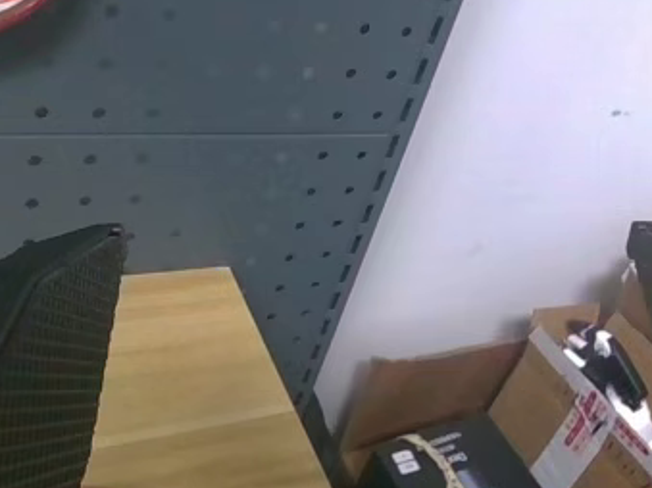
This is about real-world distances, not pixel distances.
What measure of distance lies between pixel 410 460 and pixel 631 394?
235mm

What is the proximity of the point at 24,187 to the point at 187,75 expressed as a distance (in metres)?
0.09

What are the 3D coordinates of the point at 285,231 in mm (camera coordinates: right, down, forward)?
(-24, -8, 451)

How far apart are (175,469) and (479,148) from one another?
1.011 ft

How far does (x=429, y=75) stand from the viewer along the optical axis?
0.41 metres

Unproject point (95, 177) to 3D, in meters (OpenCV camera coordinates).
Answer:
(-0.110, -0.032, 0.355)

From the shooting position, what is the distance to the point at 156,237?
404mm

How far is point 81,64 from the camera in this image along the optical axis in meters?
0.31

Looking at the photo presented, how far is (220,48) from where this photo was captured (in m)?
0.33

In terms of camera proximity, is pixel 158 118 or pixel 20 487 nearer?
pixel 20 487

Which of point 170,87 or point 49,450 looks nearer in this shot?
point 49,450

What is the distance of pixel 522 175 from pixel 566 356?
0.29 meters

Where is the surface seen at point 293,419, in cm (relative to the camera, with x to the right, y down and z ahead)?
(-1.6, 8.6, 38.3)

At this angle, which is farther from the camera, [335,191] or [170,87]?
[335,191]

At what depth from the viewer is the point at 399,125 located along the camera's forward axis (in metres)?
0.43

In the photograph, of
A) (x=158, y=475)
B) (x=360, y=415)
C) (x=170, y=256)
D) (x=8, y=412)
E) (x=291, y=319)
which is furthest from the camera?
(x=360, y=415)

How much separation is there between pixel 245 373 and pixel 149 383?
0.164 ft

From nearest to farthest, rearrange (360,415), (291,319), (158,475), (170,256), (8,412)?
(8,412) → (158,475) → (170,256) → (291,319) → (360,415)

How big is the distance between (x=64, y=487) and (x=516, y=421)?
862 mm

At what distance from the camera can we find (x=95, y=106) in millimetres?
326

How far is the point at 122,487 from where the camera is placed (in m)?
0.32

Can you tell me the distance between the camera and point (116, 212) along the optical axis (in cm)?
37.8

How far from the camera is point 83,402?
0.287 ft
